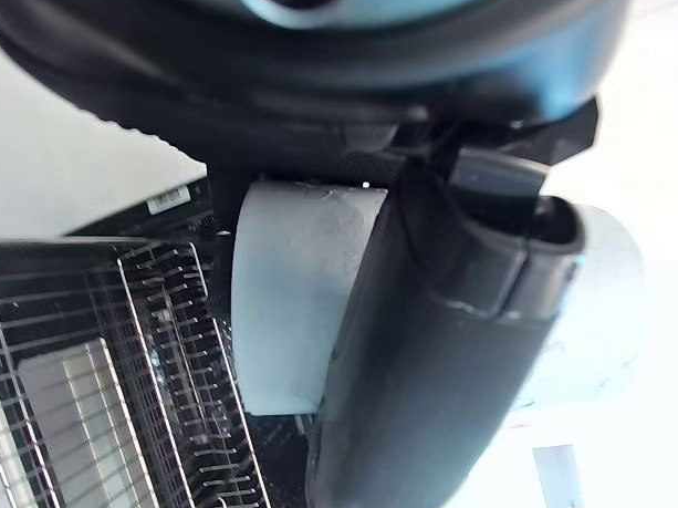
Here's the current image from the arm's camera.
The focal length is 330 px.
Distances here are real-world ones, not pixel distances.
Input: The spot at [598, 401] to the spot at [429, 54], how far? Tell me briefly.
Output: Estimated: 0.107 meters.
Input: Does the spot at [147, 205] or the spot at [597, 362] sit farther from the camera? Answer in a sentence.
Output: The spot at [147, 205] is farther.
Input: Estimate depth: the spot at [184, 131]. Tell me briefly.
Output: Around 0.062 meters.
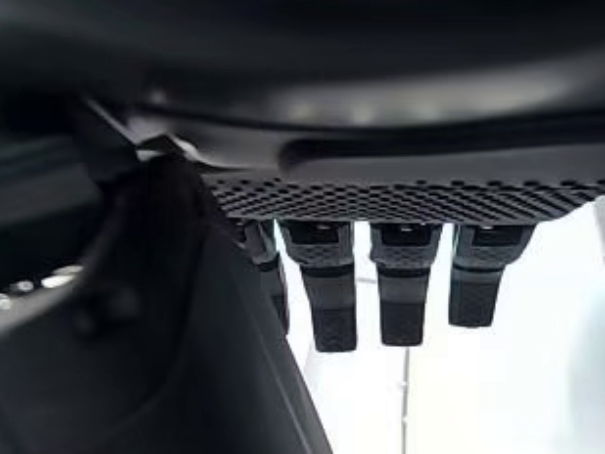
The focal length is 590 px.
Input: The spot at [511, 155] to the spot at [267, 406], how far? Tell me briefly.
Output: Estimated: 0.038 meters.
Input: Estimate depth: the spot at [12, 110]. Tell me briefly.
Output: Around 0.056 meters.
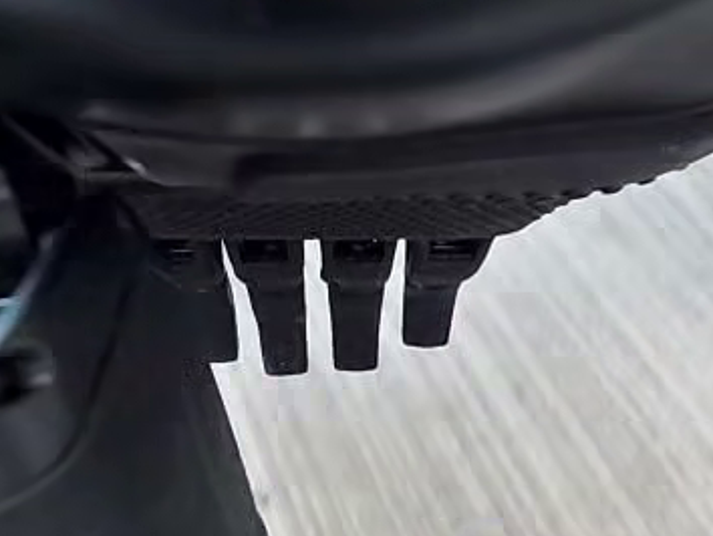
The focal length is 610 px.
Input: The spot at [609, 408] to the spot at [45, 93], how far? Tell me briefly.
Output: Estimated: 0.615 meters.
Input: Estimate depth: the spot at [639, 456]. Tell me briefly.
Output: Around 0.560 meters.
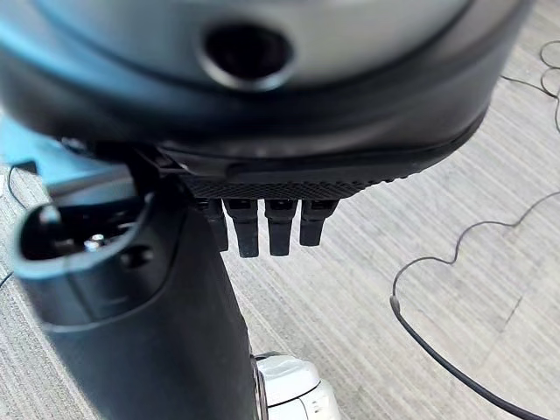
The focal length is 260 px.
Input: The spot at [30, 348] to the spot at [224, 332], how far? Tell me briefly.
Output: Estimated: 0.797 meters.
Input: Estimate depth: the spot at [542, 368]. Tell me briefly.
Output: Around 0.598 meters.
